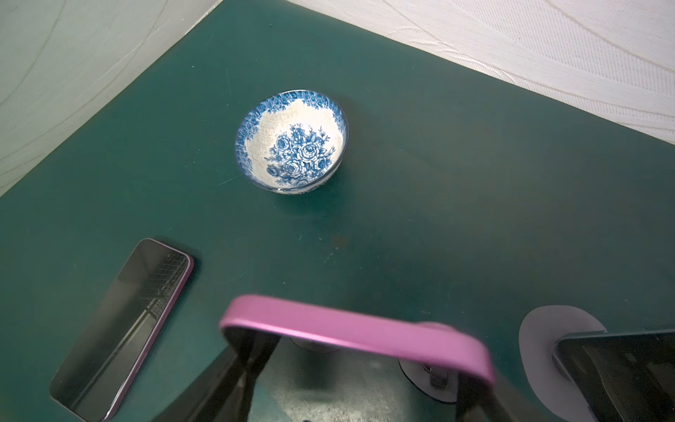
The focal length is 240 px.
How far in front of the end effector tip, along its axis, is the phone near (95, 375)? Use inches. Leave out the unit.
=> 2.8
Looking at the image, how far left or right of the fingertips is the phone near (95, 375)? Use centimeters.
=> 23.6 to the left
